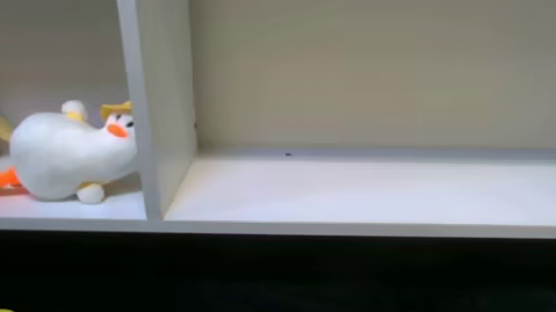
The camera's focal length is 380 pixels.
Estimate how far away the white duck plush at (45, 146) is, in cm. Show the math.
Physical size ≈ 7.2 cm
Edges: (45, 199), (46, 113)
Size in the image = sqrt((46 - 45)^2 + (199 - 113)^2) = 86 px
Distance = focal length * physical size / size in the image = 380 * 7.2 / 86 = 31.8 cm
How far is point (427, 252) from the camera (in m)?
0.371
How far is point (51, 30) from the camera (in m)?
0.392
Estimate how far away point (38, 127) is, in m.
0.302
